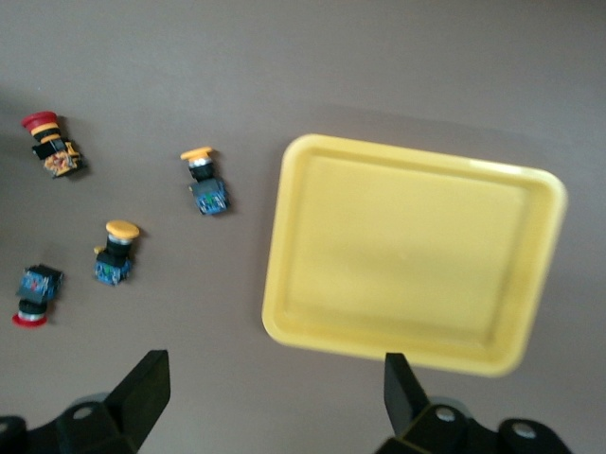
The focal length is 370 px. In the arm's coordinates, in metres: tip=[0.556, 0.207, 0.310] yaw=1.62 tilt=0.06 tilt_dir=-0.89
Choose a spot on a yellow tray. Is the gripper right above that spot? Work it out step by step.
Yellow tray: pixel (413, 253)
Going straight down, the gripper lands at: (307, 237)
Error right in the image ≈ 0.136 m
Error up in the image ≈ -0.021 m
Image right, in the arm's axes = (cos(yaw), sin(yaw)) = (cos(1.62), sin(1.62)) = (-0.049, 0.999)
Image up, in the arm's axes = (-sin(yaw), cos(yaw)) = (-0.999, -0.049)
Move = error right * image right + error up * image up = 0.136 * (-0.049, 0.999) + (-0.021) * (-0.999, -0.049) = (0.014, 0.137) m
New position = tip + move = (0.556, 0.207) + (0.014, 0.137) = (0.570, 0.344) m
Distance to move = sqrt(0.014^2 + 0.137^2) = 0.138 m
Lined up (within 0.02 m)? 0.138 >= 0.02, so no
